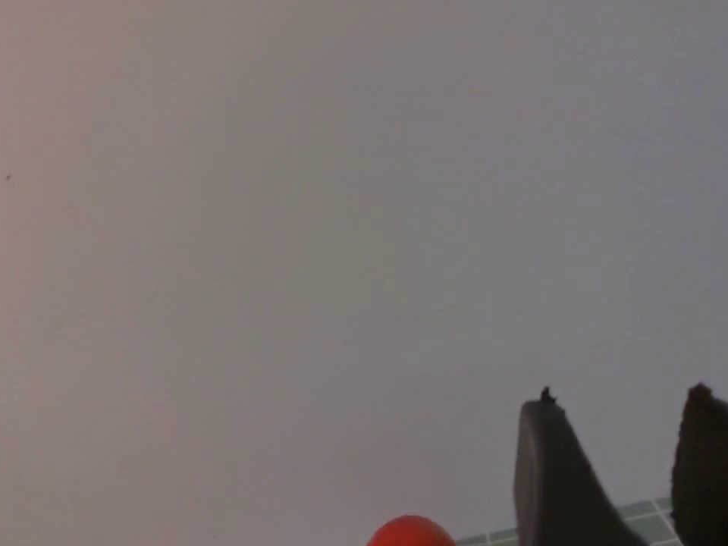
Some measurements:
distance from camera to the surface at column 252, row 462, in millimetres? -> 578
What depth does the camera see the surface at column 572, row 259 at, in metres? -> 0.531
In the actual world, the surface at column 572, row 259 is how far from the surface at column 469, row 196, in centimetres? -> 9.4
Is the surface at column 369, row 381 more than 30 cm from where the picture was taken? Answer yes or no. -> yes
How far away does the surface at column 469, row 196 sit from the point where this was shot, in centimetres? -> 51.5
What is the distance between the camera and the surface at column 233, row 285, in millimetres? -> 533
